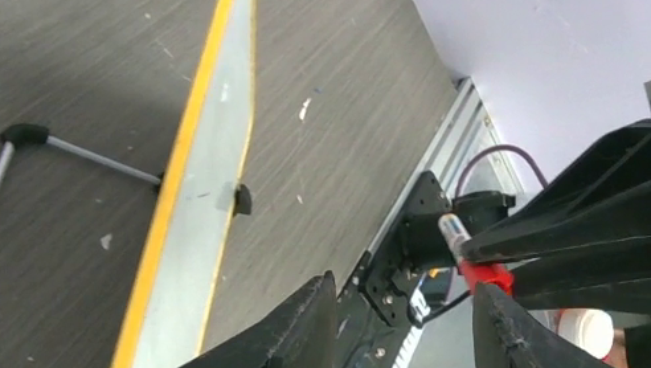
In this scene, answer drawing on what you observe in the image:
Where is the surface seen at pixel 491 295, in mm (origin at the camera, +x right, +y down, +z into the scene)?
(34, 23, 114)

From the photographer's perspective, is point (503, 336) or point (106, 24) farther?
point (106, 24)

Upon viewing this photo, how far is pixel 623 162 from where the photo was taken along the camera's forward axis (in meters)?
0.18

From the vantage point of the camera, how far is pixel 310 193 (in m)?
0.55

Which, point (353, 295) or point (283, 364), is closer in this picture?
point (283, 364)

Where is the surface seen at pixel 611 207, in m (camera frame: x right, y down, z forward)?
(0.085, 0.007, 0.159)

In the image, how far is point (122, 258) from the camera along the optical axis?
40.5 cm

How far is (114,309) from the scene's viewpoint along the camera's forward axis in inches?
15.56

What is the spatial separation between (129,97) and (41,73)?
5.7 cm

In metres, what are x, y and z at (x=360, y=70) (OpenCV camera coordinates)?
(0.041, -0.125, 0.642)

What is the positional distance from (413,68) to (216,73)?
1.666ft

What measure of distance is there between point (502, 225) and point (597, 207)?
42 millimetres

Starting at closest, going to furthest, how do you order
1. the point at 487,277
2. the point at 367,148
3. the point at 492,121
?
the point at 487,277 < the point at 367,148 < the point at 492,121

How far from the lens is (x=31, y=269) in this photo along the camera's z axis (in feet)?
1.19

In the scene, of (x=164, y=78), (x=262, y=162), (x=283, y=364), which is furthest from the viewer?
(x=262, y=162)

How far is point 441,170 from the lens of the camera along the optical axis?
2.413ft

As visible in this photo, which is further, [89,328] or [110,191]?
[110,191]

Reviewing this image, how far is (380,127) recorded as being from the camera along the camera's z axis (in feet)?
2.14

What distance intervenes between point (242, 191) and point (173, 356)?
0.17 metres

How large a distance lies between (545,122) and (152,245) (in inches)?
28.63

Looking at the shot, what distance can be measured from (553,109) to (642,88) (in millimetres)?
126

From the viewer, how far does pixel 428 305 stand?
661mm

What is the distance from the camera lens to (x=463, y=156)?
787 mm
